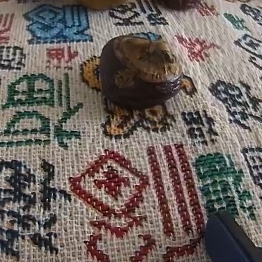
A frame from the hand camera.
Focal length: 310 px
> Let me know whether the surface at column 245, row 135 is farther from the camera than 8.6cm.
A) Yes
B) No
A
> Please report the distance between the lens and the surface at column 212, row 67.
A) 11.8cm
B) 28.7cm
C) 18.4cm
C
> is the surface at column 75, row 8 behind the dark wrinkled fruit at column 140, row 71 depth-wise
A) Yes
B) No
A
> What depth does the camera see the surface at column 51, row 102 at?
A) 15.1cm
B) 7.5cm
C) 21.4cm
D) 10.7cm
A
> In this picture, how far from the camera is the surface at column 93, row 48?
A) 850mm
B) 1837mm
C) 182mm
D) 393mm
C
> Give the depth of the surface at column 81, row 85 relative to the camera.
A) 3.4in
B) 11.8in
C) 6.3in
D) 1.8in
C
